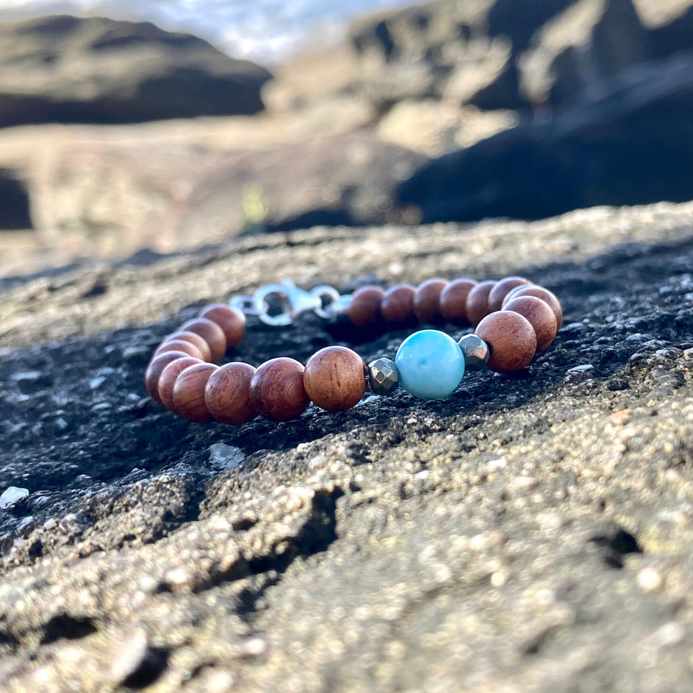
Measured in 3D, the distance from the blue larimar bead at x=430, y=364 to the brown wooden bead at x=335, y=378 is 14 millimetres.
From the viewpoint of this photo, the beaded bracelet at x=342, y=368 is 173 millimetres away.
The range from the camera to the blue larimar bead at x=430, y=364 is 174 millimetres.
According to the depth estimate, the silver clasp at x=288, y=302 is 225 millimetres from the camera.
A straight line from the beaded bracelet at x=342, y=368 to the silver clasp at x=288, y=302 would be 54 millimetres long.
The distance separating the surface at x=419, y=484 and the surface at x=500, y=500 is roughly 12 millimetres.
